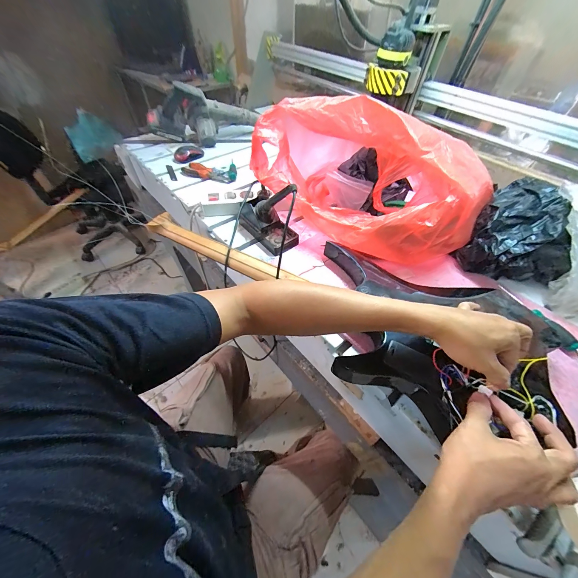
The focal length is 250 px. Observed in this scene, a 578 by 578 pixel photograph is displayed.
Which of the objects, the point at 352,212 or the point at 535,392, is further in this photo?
the point at 352,212

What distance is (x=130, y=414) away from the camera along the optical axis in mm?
233

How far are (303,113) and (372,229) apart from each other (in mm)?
280

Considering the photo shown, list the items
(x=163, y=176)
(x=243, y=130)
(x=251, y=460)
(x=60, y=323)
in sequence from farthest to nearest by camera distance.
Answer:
(x=243, y=130) > (x=163, y=176) > (x=251, y=460) > (x=60, y=323)

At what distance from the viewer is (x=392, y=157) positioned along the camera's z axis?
50.4cm

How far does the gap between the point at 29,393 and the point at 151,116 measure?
85.2 cm

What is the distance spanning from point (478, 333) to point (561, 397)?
24.0cm

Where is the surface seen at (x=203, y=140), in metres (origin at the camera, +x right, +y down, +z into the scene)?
(-0.278, -0.481, 0.822)

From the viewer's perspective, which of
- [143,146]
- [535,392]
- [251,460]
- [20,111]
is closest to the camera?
[535,392]

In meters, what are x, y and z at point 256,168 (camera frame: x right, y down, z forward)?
(-0.073, -0.270, 0.566)

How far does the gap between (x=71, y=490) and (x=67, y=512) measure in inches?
0.45

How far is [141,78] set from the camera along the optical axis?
48.20 inches

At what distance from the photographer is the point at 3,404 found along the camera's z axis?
6.24 inches

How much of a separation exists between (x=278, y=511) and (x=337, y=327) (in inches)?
16.38

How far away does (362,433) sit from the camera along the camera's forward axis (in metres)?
0.476

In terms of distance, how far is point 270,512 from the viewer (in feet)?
1.575

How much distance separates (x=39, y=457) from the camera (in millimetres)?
156

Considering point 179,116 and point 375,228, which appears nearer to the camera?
point 375,228

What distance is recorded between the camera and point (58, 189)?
1291 mm

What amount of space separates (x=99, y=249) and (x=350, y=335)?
1.657m

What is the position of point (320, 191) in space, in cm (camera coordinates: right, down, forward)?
(9.0, -27.9, 72.1)

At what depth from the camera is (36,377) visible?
0.571 feet

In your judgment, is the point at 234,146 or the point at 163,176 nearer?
the point at 163,176
